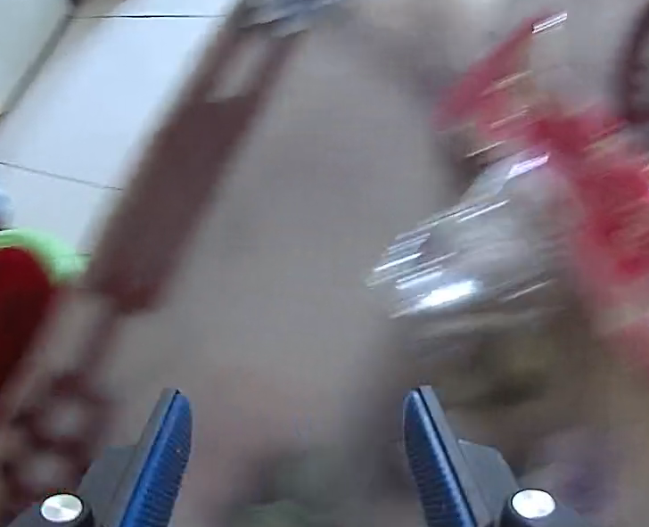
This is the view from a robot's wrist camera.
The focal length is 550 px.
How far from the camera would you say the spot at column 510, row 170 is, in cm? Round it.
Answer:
About 19 centimetres.
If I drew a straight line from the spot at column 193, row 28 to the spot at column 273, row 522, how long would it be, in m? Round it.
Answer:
Around 1.49 metres.
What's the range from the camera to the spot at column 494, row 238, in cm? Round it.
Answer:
Estimated at 19 centimetres.
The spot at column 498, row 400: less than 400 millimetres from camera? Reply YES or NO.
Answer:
YES.
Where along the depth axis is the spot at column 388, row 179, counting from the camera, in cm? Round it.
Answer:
The spot at column 388, row 179 sits about 25 centimetres away.
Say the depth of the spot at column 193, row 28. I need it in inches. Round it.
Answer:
Estimated at 56 inches.
